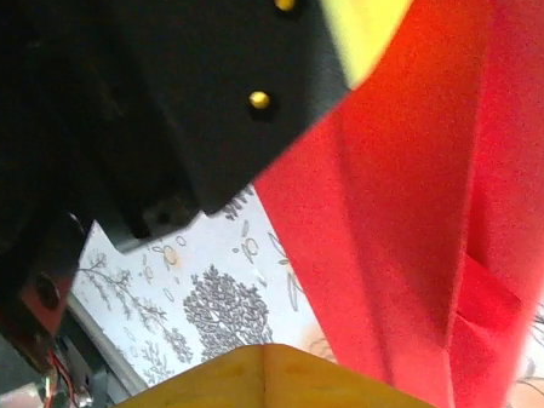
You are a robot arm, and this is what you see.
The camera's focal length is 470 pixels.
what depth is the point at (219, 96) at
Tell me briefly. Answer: The distance from the camera to the point at (219, 96) is 7.9 cm.
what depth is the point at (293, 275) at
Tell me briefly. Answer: The distance from the camera to the point at (293, 275) is 15.5 cm.
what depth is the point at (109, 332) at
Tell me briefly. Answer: The distance from the camera to the point at (109, 332) is 28.8 cm.
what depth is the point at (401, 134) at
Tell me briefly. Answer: The distance from the camera to the point at (401, 134) is 11.3 cm.
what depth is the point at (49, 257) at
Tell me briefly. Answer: The distance from the camera to the point at (49, 257) is 7.6 cm.
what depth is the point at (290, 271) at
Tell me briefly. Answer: The distance from the camera to the point at (290, 271) is 15.6 cm.
